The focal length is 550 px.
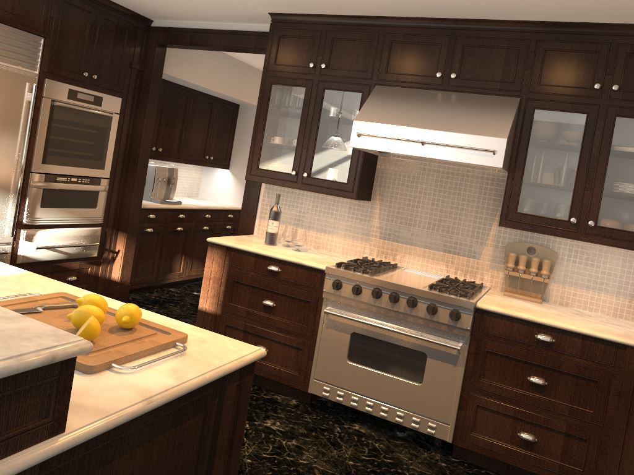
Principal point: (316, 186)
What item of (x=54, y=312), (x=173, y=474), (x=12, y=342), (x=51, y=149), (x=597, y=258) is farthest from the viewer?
(x=51, y=149)

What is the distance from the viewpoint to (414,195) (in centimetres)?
385

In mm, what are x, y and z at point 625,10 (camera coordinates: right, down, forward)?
(1631, -928, 2894)

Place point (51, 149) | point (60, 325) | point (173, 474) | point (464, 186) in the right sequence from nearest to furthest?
point (173, 474) < point (60, 325) < point (464, 186) < point (51, 149)

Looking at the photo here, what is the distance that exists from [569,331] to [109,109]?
3.83 meters

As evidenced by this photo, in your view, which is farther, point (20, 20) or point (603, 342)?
point (20, 20)

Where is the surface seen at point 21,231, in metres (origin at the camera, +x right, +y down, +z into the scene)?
(-2.21, 0.34, 4.08)

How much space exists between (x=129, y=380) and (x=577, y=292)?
2942 mm

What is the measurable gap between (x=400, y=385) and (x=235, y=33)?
9.88 feet

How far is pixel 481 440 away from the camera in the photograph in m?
3.02

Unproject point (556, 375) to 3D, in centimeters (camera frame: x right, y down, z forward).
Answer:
(126, 100, 289)

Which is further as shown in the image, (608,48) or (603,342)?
(608,48)

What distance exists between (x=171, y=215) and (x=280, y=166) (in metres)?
2.05

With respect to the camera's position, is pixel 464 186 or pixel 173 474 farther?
pixel 464 186

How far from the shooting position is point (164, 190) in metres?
5.70

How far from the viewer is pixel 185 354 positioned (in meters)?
1.54

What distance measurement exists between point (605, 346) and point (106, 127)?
3.97m

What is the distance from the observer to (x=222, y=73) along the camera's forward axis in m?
5.92

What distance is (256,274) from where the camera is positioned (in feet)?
12.0

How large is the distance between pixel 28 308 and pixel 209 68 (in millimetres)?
4385

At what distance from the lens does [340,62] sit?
382 centimetres

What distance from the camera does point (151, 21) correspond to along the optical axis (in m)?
4.91

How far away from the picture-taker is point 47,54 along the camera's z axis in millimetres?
4045
